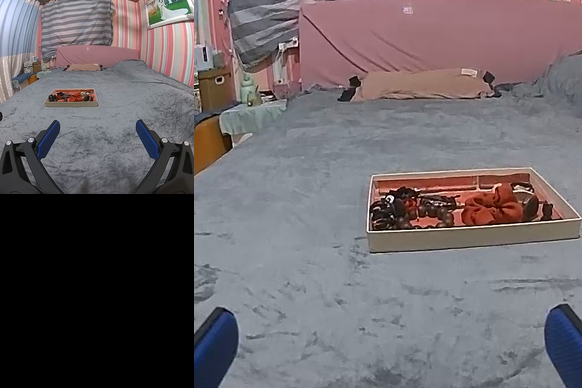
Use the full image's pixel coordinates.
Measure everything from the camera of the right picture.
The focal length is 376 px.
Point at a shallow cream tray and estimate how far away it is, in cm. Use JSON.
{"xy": [474, 238], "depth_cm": 53.5}
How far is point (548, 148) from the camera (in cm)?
96.7
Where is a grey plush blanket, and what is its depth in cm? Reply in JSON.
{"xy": [327, 298], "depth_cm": 44.5}
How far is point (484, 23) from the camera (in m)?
1.932
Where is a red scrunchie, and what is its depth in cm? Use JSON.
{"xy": [495, 208], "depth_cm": 58.9}
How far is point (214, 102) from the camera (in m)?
2.114
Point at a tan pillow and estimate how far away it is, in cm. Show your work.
Location: (425, 85)
Edge pixels: (360, 86), (492, 82)
Span in the image = √((492 - 360)² + (86 - 82)²) = 132 px
Actual span ≈ 69.8 cm
Depth = focal length · actual span / span in the image = 376 · 69.8 / 132 = 198.8 cm
